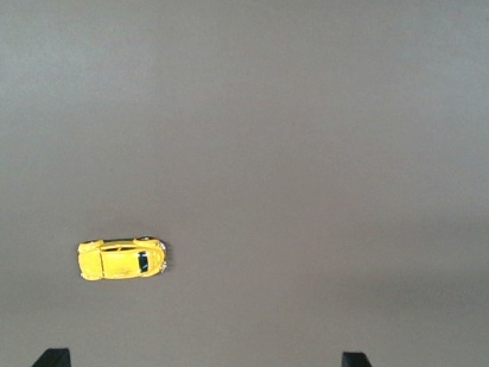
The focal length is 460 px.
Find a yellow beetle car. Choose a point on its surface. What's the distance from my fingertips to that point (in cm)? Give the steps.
Where the fingertips would meet: at (210, 361), depth ≈ 16.4 cm
Yellow beetle car: at (125, 258), depth ≈ 53.9 cm
Forward = object depth − fingertip depth = 53.9 − 16.4 = 37.5 cm
Right of the fingertips ≈ -12.4 cm
Down from the fingertips ≈ 1.5 cm
Straight-line distance = √(forward² + right² + down²) = √(37.5² + (-12.4)² + 1.5²) = 39.5 cm
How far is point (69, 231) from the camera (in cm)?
57.2
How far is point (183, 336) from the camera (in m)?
0.589
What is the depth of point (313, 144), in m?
0.541
